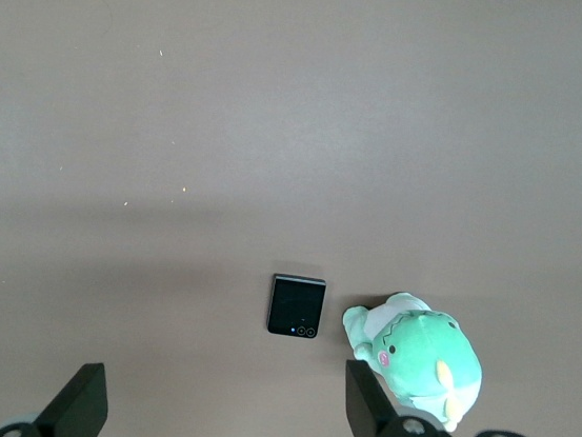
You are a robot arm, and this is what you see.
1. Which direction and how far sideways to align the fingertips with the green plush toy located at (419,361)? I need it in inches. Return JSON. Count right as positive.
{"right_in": 7.0}
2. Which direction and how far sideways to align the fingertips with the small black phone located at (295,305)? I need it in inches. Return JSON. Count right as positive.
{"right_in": 2.8}
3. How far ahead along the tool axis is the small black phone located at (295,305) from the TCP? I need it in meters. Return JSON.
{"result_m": 0.384}
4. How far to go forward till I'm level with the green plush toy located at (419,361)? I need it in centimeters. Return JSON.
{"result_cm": 22.5}
